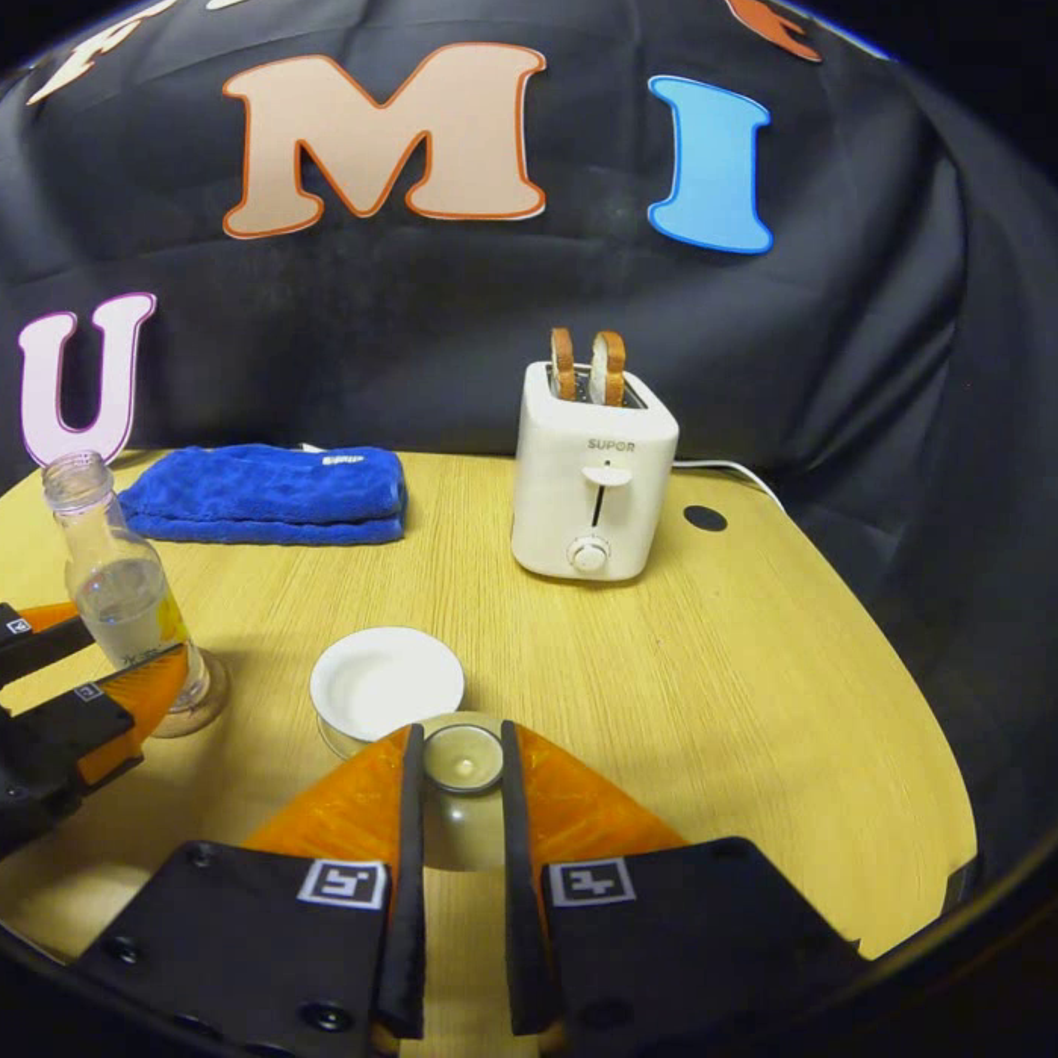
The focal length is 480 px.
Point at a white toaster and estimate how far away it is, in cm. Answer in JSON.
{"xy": [595, 450], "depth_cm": 35.3}
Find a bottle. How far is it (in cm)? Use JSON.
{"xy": [118, 578], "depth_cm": 20.4}
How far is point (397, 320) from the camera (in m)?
0.547
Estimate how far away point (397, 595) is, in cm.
41.1
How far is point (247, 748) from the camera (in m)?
0.265
